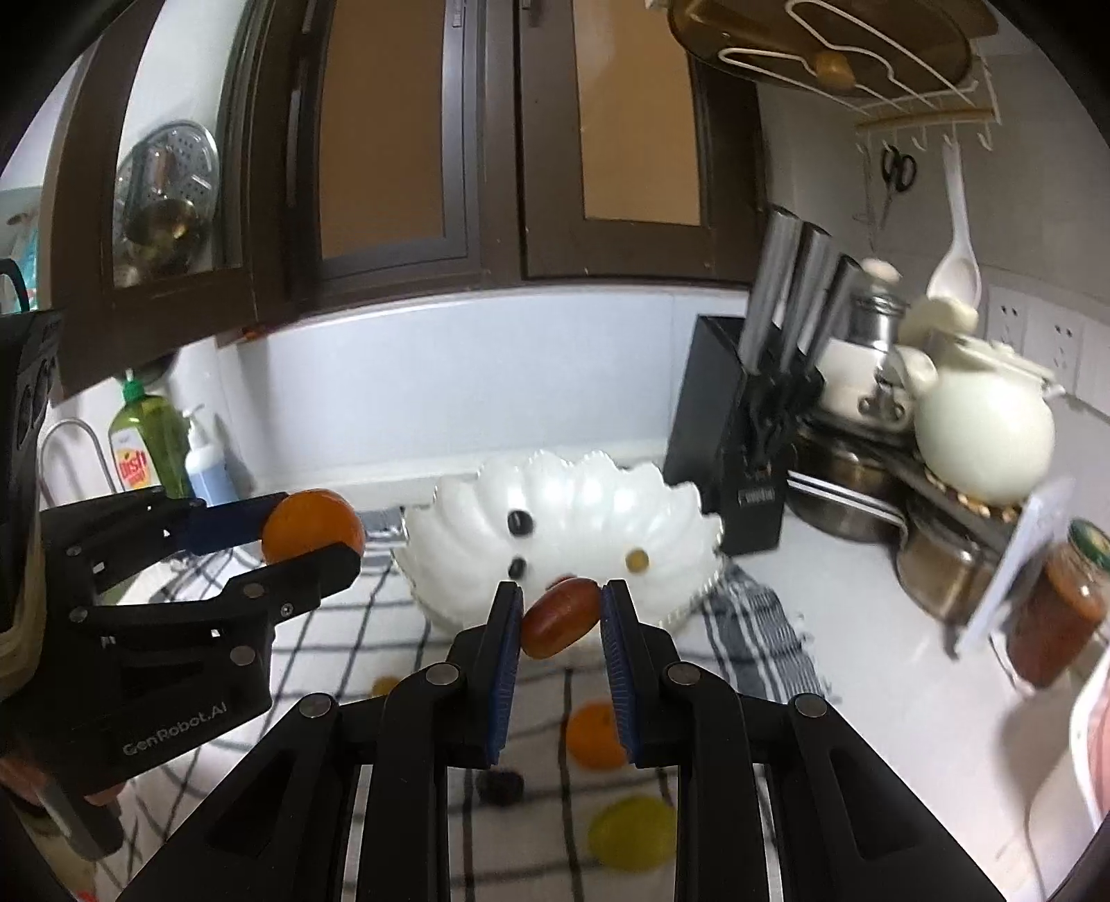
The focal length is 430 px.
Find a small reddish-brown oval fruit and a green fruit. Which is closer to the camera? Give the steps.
Small reddish-brown oval fruit: at (560, 616), depth ≈ 11.8 cm
Green fruit: at (632, 833), depth ≈ 15.5 cm
Depths: 11.8 < 15.5
Answer: small reddish-brown oval fruit
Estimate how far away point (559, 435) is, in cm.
53.8
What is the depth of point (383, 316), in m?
0.44
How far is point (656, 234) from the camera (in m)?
0.50
